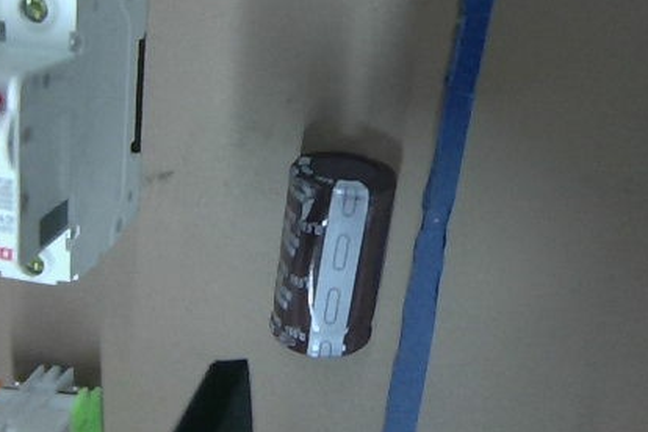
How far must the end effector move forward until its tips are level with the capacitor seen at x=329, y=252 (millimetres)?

That'd be 32 mm.

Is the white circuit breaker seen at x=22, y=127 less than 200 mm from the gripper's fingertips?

yes

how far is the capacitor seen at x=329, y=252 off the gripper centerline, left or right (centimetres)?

Around 3.3 cm left.

